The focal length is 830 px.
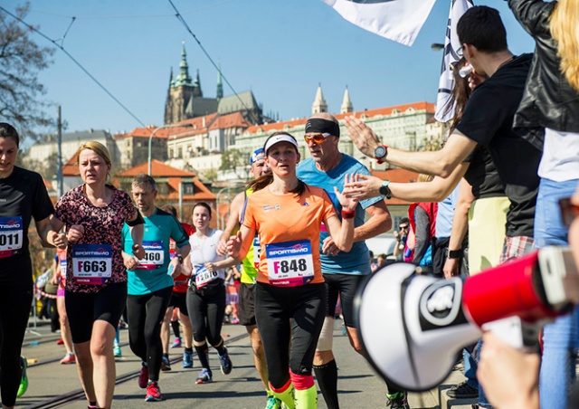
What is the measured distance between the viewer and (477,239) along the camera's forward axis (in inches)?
172

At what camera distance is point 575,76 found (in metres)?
3.31

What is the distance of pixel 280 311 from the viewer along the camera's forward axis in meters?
5.73

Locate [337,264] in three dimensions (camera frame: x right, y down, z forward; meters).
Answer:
(0.40, 0.49, 6.76)

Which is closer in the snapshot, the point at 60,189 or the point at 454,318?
the point at 454,318

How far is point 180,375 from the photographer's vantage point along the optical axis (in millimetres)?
10328

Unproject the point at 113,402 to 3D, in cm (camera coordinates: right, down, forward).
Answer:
(-171, 192, 803)

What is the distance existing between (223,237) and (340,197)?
1.59 meters

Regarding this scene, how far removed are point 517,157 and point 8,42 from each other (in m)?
32.2

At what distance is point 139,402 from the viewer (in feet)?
26.3

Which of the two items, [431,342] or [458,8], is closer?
[431,342]

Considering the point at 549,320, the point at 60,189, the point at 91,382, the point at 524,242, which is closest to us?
the point at 549,320

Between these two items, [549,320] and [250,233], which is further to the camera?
[250,233]

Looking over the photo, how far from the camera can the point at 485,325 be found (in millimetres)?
1630

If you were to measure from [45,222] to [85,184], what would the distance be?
0.45 m

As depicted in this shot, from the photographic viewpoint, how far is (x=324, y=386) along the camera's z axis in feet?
21.0

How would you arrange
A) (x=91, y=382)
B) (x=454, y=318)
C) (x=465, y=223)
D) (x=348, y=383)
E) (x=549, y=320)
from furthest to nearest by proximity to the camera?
(x=348, y=383)
(x=91, y=382)
(x=465, y=223)
(x=454, y=318)
(x=549, y=320)

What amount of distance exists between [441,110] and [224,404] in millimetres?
3426

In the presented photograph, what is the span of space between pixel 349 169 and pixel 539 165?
10.7ft

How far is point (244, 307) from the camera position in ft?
26.5

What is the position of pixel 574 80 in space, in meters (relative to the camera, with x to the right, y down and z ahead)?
(1.15, -0.50, 3.32)

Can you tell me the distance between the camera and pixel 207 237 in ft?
35.8

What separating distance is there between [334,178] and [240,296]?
1.99m
